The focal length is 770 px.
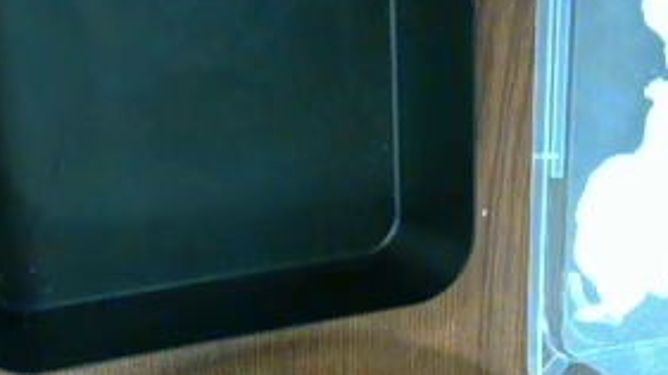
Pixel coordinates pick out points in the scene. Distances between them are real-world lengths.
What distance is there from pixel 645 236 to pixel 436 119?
0.398 feet

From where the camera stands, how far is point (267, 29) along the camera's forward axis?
29.7 centimetres

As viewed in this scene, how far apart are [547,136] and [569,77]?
2.6 centimetres

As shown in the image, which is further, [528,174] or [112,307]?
[528,174]

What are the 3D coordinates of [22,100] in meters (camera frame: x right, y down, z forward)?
(-0.110, -0.031, 0.264)

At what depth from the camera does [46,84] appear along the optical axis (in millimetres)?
266

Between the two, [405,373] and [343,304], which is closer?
[343,304]

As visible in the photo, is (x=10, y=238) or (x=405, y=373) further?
(x=405, y=373)

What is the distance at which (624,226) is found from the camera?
1.194 ft

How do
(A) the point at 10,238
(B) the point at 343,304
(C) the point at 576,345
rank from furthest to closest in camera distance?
(C) the point at 576,345 > (B) the point at 343,304 > (A) the point at 10,238

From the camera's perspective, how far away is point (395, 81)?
1.053 ft

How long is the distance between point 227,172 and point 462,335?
0.14 metres

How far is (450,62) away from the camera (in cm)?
31.1

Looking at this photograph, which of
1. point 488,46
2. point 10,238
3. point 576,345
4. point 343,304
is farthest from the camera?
point 576,345

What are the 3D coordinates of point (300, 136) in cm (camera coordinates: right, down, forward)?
(-1.4, -2.0, 30.8)

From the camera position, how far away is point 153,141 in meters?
0.28

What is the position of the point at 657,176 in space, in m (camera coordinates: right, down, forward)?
(0.139, -0.003, 0.363)

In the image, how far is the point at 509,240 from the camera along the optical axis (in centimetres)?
35.8

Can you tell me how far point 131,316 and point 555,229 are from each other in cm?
19.3

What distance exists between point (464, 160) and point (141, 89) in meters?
0.13

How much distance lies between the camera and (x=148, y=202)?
28.8 centimetres

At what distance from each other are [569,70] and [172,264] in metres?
0.19

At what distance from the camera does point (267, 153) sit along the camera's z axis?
0.30 m
